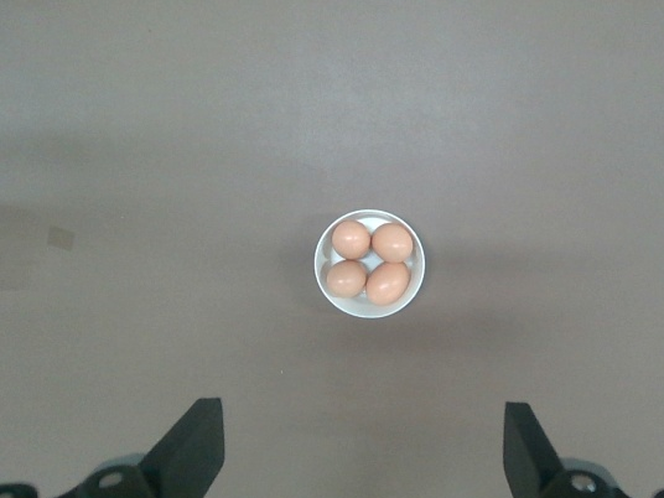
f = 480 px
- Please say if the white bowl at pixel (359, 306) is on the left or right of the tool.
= left
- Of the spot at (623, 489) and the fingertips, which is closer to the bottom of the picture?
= the spot at (623, 489)
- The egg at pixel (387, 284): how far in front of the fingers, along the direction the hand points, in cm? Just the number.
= 35.5
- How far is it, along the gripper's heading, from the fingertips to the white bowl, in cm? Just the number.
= 36.0
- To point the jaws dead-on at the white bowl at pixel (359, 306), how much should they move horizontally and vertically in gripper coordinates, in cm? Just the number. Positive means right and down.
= -2.9, 5.6
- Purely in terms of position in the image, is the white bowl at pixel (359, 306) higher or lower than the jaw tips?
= higher
